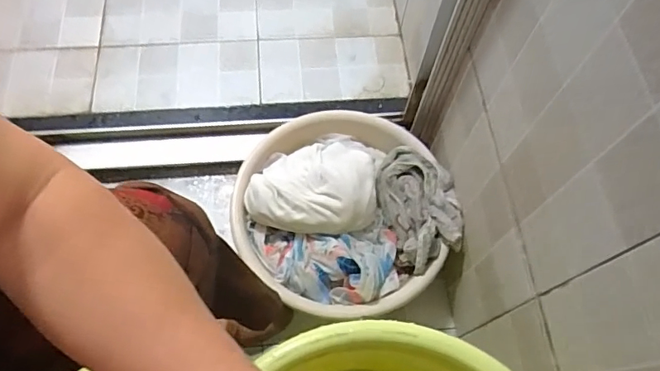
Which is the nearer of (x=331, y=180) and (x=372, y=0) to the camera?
(x=331, y=180)

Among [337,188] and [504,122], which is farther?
[337,188]

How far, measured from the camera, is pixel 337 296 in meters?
0.663

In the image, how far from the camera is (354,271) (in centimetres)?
66.1

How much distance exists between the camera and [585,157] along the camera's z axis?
391mm

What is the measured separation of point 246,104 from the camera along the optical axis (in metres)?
0.891

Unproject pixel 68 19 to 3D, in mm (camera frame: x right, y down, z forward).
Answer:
(-522, -331, 964)

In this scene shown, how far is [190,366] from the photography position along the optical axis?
268 mm

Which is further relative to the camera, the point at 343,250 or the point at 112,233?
the point at 343,250

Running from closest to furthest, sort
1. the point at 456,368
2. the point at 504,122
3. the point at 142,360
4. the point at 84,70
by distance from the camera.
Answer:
the point at 142,360 < the point at 456,368 < the point at 504,122 < the point at 84,70

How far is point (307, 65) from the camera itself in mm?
953

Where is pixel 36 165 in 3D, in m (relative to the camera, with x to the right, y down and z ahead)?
(-0.162, -0.011, 0.267)

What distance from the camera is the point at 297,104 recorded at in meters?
0.882

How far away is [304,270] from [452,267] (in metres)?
0.254

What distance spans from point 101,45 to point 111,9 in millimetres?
84

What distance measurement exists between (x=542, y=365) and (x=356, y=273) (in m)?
0.260

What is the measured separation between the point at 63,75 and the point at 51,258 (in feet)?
2.554

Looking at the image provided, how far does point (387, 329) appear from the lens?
43.5 cm

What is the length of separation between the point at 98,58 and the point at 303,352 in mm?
774

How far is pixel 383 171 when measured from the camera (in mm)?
741

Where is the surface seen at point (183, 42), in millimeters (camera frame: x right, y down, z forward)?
(-284, -276, 935)

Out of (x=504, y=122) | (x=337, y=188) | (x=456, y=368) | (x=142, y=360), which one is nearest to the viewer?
(x=142, y=360)

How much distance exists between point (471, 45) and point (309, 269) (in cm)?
36.5
